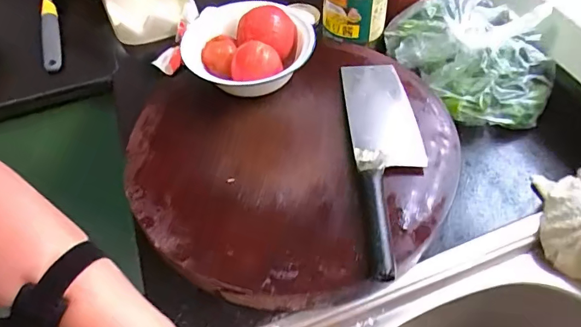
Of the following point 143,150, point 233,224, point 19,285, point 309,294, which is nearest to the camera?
point 19,285

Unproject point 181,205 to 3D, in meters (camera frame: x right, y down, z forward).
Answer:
(-0.108, 0.041, 0.439)

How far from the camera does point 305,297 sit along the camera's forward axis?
0.385 m

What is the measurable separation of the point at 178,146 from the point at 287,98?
136 mm

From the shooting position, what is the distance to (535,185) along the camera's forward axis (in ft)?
1.561

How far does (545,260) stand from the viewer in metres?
0.438

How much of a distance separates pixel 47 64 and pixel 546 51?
0.666 meters

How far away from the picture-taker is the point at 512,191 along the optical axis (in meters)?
0.474

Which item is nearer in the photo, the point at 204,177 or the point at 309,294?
the point at 309,294

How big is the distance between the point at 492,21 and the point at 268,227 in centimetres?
36.7

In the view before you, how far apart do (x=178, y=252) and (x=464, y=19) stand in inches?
16.42

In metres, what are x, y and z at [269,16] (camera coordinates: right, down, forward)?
(-0.026, -0.179, 0.532)

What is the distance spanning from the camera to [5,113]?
2.127 ft

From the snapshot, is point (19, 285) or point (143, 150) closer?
point (19, 285)

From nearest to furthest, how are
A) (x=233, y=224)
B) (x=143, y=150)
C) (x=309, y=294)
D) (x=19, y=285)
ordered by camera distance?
(x=19, y=285) < (x=309, y=294) < (x=233, y=224) < (x=143, y=150)

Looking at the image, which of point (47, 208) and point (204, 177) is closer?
point (47, 208)

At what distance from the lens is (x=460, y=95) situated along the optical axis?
0.541m

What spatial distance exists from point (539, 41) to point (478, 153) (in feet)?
0.496

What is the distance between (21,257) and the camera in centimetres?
33.2

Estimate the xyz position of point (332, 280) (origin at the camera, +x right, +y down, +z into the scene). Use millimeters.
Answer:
(38, 104, 390)

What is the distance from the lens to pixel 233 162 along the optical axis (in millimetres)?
463

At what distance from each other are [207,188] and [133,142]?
10.5 cm

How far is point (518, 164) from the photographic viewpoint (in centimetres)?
49.6
